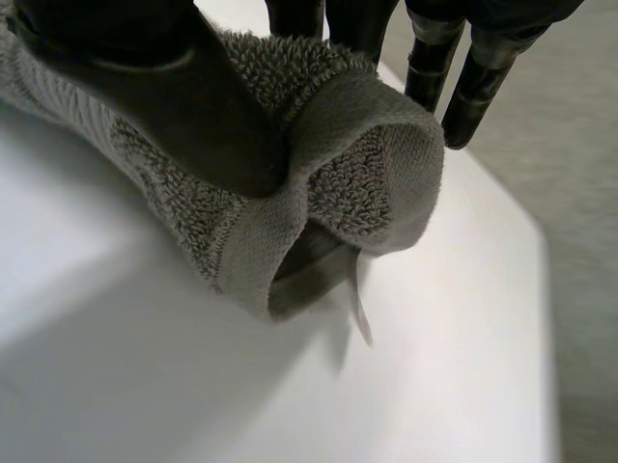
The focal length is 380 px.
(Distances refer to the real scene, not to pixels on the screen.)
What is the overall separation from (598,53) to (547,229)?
262 millimetres

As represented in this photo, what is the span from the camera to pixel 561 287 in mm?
641

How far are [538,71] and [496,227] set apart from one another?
0.236 metres

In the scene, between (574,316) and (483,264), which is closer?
(483,264)

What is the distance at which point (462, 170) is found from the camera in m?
0.579

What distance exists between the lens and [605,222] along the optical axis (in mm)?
574

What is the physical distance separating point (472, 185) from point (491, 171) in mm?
89

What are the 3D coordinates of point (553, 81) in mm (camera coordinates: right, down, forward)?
(357, -212, 542)

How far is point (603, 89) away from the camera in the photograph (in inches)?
20.39

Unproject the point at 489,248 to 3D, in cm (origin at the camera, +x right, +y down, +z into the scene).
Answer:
(23.8, 2.6, 49.3)

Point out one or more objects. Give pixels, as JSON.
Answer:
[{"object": "small tag", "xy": [359, 316]}]

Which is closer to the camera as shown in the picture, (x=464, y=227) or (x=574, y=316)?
(x=464, y=227)

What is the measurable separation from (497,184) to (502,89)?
0.495 ft

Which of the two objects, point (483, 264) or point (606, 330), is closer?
point (483, 264)

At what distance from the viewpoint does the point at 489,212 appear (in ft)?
1.796

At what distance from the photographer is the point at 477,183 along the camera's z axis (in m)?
0.582

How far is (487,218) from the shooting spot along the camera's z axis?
533 mm

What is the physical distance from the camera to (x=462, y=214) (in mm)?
501
